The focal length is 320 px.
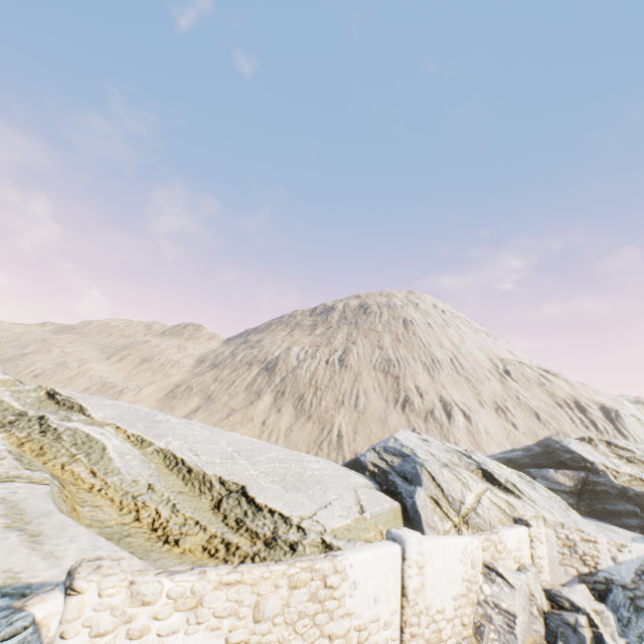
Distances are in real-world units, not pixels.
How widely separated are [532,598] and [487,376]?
174 feet

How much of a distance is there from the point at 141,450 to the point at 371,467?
9.74 m

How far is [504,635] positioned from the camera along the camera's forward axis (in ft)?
27.3

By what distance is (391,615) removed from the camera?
696cm

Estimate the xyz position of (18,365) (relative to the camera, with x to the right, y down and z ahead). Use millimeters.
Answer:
(-59004, 8513, 62625)

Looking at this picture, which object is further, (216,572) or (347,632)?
(347,632)

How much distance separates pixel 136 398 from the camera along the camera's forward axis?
55.4m

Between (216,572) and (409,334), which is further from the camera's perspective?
(409,334)

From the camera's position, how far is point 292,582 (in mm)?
5859

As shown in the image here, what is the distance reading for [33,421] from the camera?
31.8 ft

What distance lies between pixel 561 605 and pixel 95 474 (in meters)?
13.9

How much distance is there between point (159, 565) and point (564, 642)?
36.3 feet

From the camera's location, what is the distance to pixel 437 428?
41938 millimetres

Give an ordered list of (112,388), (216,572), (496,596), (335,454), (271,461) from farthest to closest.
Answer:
(112,388) > (335,454) > (271,461) > (496,596) > (216,572)

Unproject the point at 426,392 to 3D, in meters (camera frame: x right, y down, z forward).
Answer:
(16.03, 10.92, 49.56)

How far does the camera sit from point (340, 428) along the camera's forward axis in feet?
139

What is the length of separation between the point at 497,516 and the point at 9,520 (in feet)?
46.6

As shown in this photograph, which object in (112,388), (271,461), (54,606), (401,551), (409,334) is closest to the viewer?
(54,606)

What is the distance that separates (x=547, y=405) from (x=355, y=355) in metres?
31.3

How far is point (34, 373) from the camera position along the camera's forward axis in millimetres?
60219

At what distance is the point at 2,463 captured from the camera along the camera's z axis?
7.57m

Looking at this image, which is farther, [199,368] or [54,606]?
[199,368]

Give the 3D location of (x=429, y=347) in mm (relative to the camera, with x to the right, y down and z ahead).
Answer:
(21144, 5063, 63531)
